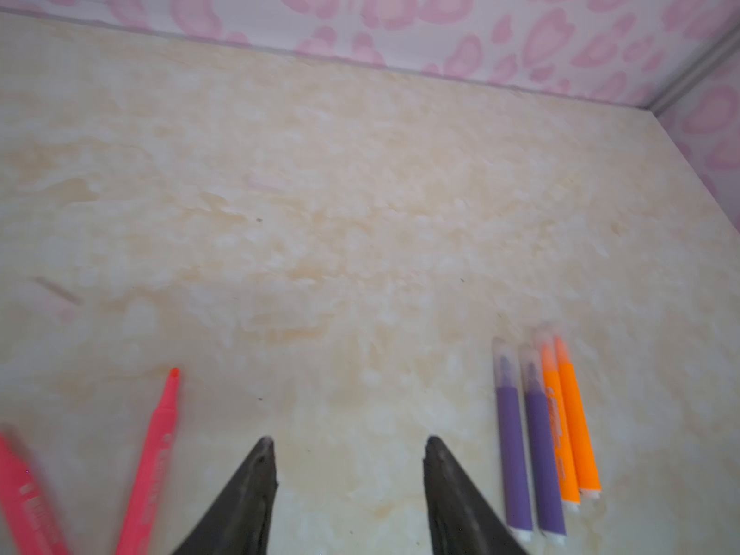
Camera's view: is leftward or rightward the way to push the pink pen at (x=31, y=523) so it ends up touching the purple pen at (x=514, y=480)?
rightward
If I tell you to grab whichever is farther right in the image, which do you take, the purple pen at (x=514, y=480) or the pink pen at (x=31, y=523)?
the purple pen
